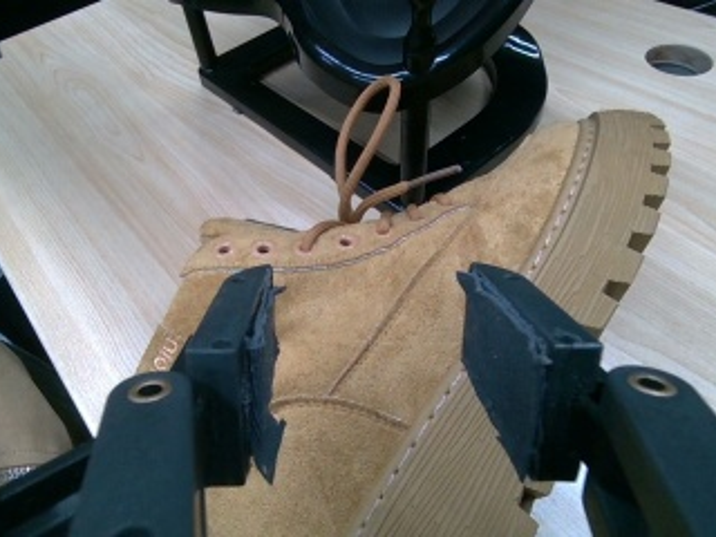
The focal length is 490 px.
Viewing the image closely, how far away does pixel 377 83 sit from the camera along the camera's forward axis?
8.72 inches

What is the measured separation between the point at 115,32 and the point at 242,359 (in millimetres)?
576

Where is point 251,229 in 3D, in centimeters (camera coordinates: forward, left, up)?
(20.6, 4.6, 1.7)

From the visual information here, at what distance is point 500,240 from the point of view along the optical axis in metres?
0.184

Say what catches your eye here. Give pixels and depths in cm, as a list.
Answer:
- boot (383, 336): 16.7 cm

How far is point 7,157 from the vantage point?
391 mm

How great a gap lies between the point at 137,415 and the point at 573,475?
66 mm

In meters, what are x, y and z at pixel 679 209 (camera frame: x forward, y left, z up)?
(0.320, -0.204, 0.038)

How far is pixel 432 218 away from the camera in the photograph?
202 mm

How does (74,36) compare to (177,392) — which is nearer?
(177,392)

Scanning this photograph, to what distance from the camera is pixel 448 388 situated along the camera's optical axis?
0.158 metres

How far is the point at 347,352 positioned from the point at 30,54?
1.792 feet

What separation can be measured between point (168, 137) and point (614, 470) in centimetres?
40.3

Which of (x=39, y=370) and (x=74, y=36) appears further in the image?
(x=74, y=36)

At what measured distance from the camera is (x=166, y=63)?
46.7 cm

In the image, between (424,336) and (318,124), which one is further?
(318,124)

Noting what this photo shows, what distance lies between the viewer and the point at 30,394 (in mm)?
281

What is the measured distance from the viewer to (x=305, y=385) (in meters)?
0.160
